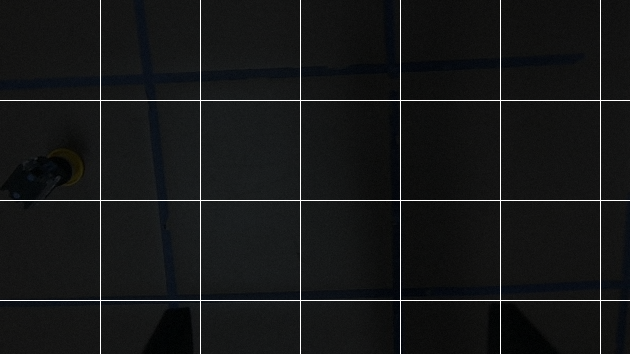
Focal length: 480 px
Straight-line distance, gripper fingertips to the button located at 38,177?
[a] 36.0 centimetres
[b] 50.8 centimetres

[a] 36.0 centimetres

